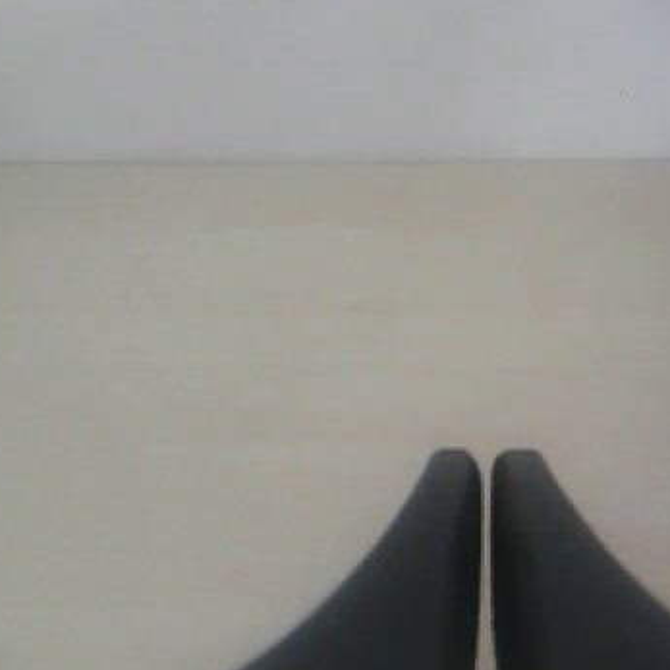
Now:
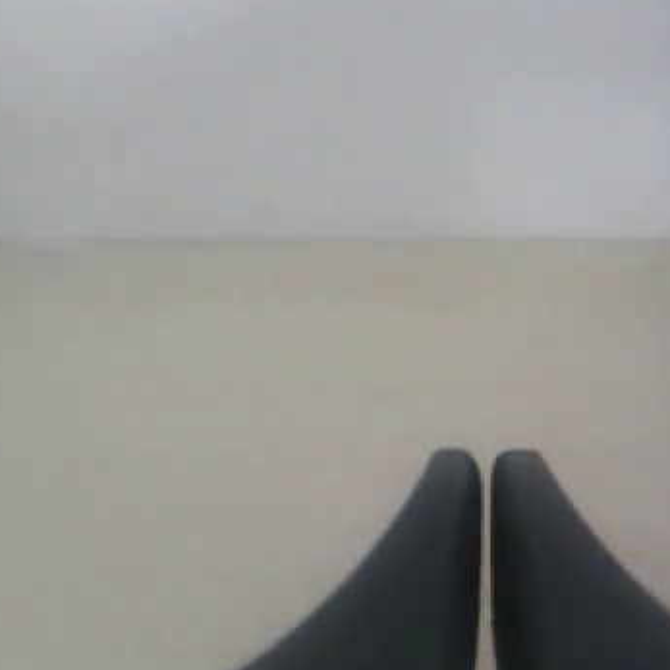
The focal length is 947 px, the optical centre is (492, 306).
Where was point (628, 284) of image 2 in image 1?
[627, 205]
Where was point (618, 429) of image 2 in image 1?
[617, 347]
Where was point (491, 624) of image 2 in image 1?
on the gripper
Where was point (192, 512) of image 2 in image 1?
[195, 428]
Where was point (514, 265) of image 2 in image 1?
[512, 187]
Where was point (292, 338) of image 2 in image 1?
[290, 260]
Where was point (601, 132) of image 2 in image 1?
[600, 49]
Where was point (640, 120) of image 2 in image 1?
[640, 37]
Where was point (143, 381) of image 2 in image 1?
[142, 302]
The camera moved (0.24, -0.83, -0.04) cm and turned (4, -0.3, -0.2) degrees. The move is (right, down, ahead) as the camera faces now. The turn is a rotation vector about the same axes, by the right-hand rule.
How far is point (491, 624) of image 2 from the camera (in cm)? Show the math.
Match in image 1: it moves with the camera, so can't triangulate
Estimated depth ≈ 9.5 cm
